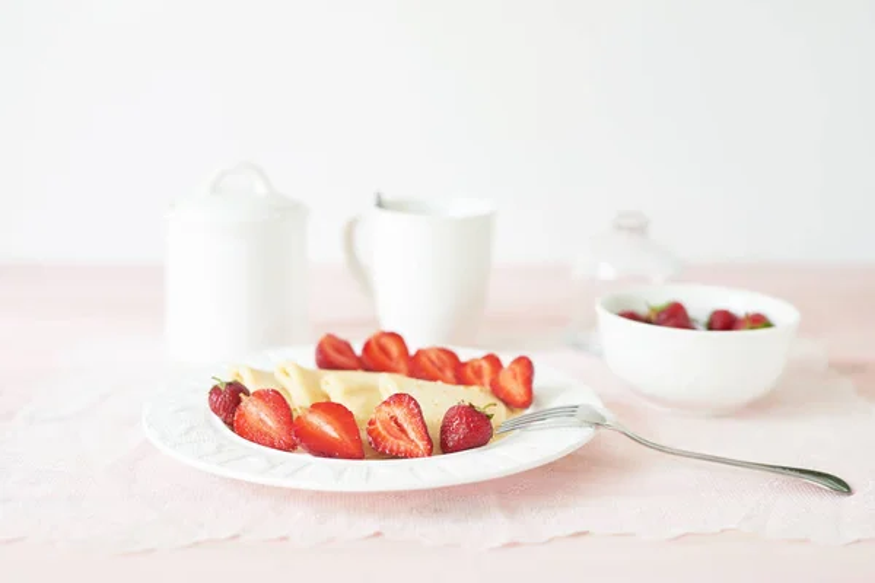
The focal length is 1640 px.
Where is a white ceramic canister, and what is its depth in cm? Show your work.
Location: (235, 270)
Edge pixels: (219, 362), (253, 165)
Size in the image = √((253 - 219)² + (362 - 165)²) = 200 px
True size ≈ 14.1 cm
Depth = focal length × true size / size in the image = 1640 × 14.1 / 200 = 115.6 cm
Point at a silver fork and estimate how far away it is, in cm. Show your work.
Location: (604, 423)
Edge pixels: (502, 423), (852, 490)
Size in the image = √((852 - 502)² + (490 - 423)²) = 356 px
True size ≈ 21.0 cm
Depth = focal length × true size / size in the image = 1640 × 21.0 / 356 = 96.7 cm
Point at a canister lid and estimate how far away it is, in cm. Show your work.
Location: (236, 198)
Edge pixels: (171, 206), (301, 203)
Size in the image = √((301 - 171)² + (206 - 203)²) = 130 px
True size ≈ 9.2 cm
Depth = focal length × true size / size in the image = 1640 × 9.2 / 130 = 116.1 cm
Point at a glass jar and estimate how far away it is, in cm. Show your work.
Location: (614, 271)
Edge pixels: (569, 343), (648, 220)
Size in the image = √((648 - 569)² + (343 - 220)²) = 146 px
True size ≈ 10.8 cm
Depth = focal length × true size / size in the image = 1640 × 10.8 / 146 = 121.3 cm
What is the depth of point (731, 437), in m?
1.020
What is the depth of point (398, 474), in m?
0.893
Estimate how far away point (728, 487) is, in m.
0.932
